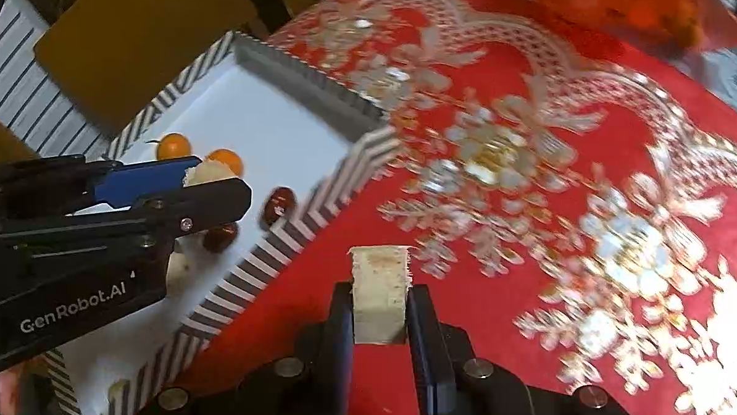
Prompt: The red cloth located at (x=536, y=215): which way does the tray located at (x=283, y=134) have to move to get there, right or left?
Response: right

Prompt: From the pale cut chunk located at (x=378, y=295) to the tray located at (x=283, y=134): what is the 3D move in camera-relative left/right, up/down and forward/back? [cm]
Response: 7.2cm left, 7.6cm up, 18.1cm forward

Prompt: When the red cloth located at (x=536, y=215) is the comparison point, does the pale cut chunk sit closer to the camera or farther from it?
Response: closer

